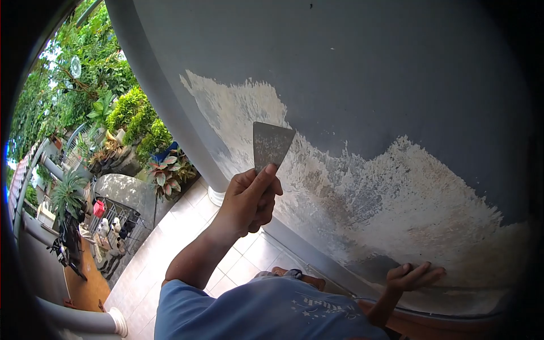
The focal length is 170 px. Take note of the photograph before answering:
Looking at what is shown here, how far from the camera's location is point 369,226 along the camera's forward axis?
25.6 cm

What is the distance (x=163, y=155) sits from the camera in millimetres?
1721

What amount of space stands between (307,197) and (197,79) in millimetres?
323

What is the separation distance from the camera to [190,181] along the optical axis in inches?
79.01

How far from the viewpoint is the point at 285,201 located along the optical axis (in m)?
0.468

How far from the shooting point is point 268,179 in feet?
0.764

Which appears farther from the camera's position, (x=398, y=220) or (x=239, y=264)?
(x=239, y=264)

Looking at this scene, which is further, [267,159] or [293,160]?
[293,160]

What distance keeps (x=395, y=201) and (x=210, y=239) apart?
25.5 centimetres

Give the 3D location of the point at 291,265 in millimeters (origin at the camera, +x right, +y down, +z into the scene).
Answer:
(173, 877, 1521)

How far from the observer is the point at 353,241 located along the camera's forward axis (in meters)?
0.350

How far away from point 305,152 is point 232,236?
158 millimetres

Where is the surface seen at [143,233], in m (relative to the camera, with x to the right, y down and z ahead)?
(-1.680, 0.747, 1.678)

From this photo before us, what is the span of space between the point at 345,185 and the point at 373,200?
0.046 metres

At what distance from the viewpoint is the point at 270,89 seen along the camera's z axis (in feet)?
0.610

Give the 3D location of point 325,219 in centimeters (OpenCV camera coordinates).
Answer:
(11.5, 9.8, 36.6)

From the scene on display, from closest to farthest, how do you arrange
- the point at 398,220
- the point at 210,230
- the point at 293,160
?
the point at 398,220 < the point at 210,230 < the point at 293,160

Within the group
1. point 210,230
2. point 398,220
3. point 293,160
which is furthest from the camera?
point 293,160

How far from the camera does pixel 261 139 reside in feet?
0.772

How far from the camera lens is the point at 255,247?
66.17 inches

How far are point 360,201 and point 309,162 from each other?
95 millimetres

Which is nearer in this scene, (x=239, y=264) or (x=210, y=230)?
(x=210, y=230)

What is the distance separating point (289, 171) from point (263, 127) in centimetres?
11.1
